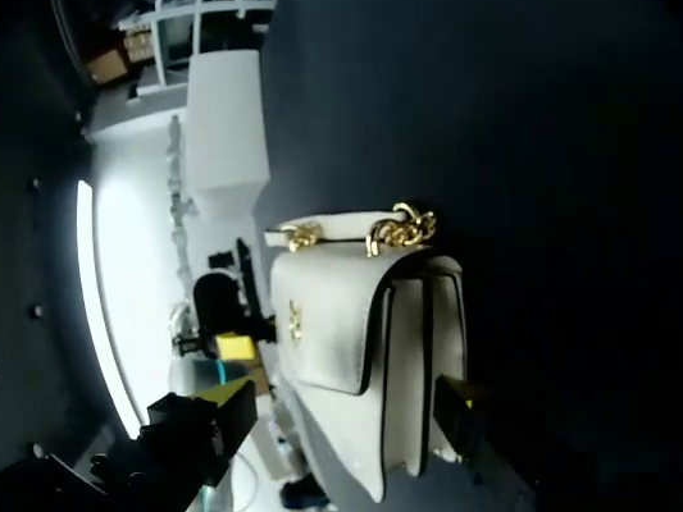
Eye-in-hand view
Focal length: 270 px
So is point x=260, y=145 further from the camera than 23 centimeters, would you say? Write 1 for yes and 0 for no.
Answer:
1
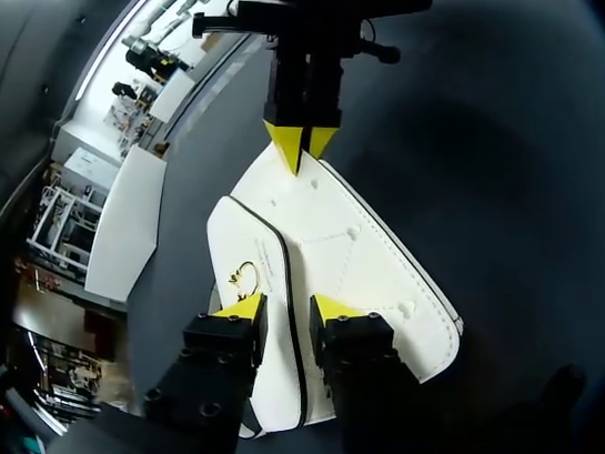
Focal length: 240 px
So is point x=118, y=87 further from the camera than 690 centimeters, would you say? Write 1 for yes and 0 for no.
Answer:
0
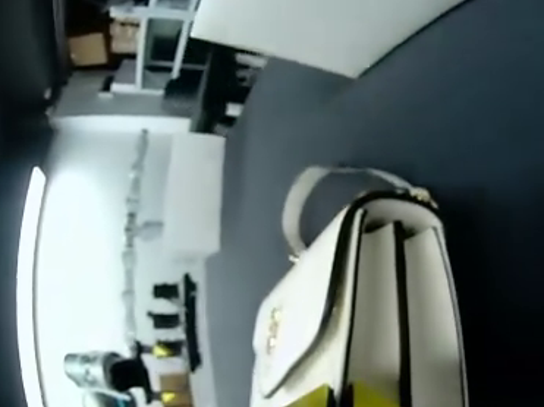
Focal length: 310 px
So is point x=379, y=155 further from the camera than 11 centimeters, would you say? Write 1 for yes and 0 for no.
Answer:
1
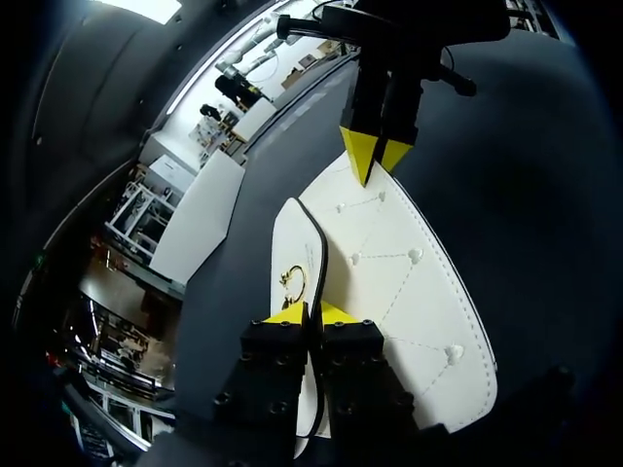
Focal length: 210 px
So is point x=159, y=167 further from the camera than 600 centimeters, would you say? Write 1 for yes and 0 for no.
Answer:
0
